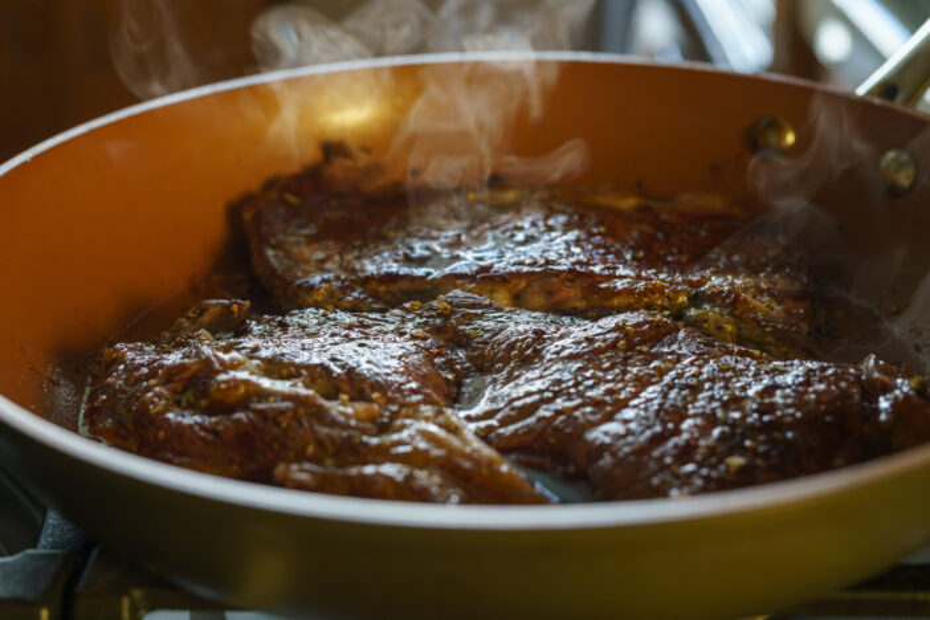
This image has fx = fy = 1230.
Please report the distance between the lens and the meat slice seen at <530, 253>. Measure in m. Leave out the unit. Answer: 0.381
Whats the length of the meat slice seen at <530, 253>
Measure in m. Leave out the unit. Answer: 0.180
